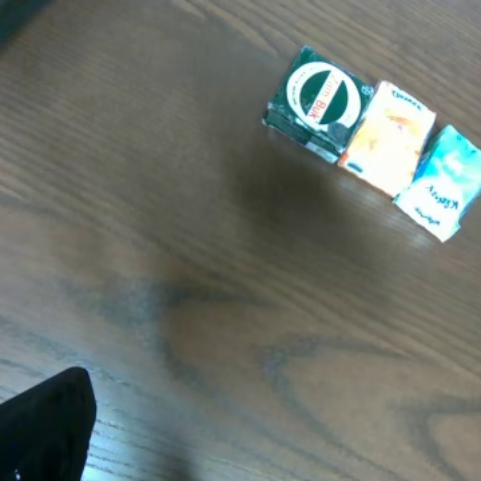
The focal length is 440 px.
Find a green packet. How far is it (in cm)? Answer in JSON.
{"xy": [318, 102], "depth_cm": 30.6}
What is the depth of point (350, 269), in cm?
31.1
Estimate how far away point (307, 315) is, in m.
0.29
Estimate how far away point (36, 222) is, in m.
0.26
